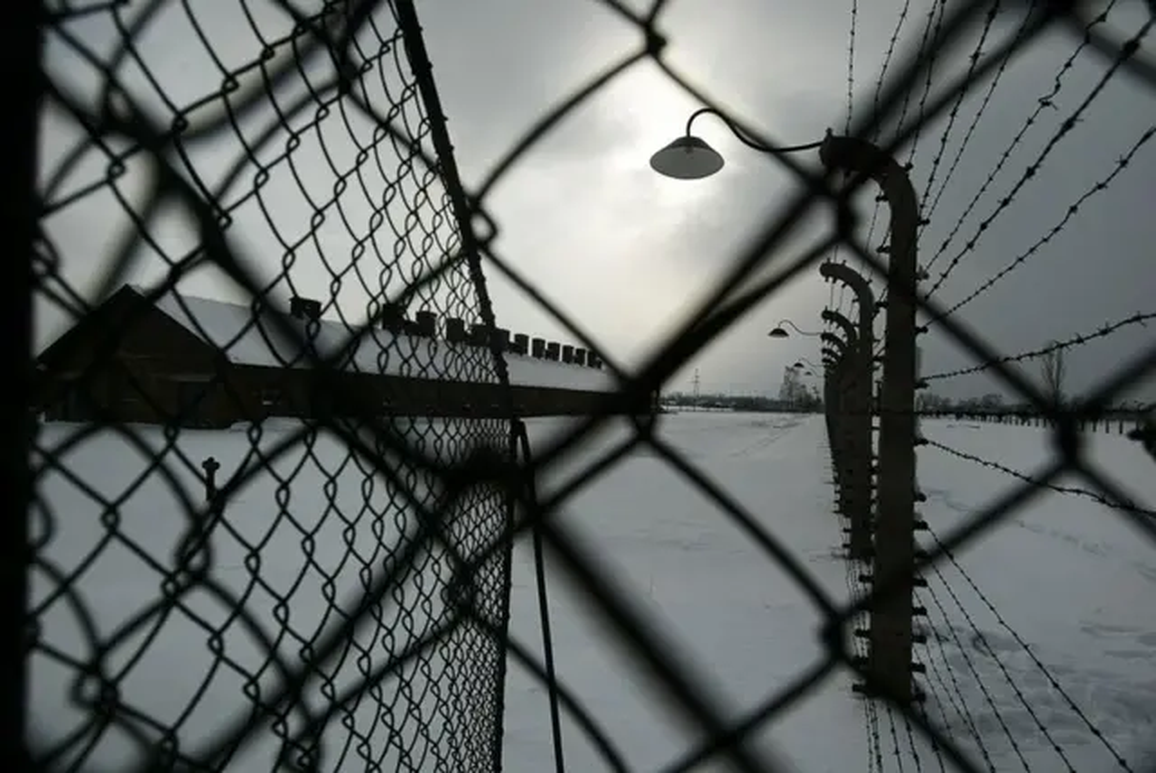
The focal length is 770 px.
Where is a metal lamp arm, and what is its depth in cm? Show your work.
Pixel: (745, 136)
Endpoints: (690, 114), (817, 147)
Size in the image = sqrt((817 - 690)^2 + (147 - 114)^2) = 131 px
Physical size: about 72.6 cm
Distance from the camera = focal length * physical size / size in the image = 770 * 72.6 / 131 = 426.7 cm
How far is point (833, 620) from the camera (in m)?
4.185
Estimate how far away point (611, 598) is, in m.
4.401
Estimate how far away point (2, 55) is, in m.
3.218
